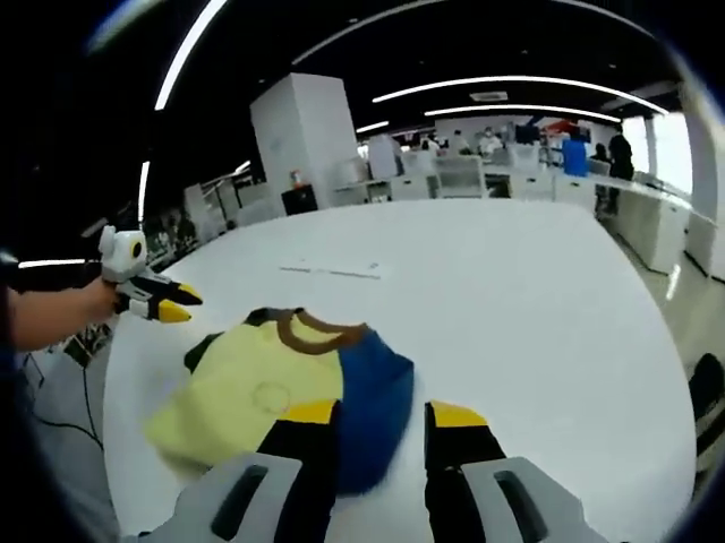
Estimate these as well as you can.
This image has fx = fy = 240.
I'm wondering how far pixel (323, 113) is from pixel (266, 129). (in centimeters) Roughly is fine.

~84 centimeters.

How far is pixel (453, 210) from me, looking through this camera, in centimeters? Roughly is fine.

~66 centimeters.

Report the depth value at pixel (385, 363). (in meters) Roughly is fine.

~0.22 meters.

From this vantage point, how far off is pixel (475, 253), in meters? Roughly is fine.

~0.39 meters.

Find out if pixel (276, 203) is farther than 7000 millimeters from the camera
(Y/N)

N.

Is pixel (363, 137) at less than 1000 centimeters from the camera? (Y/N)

Y.

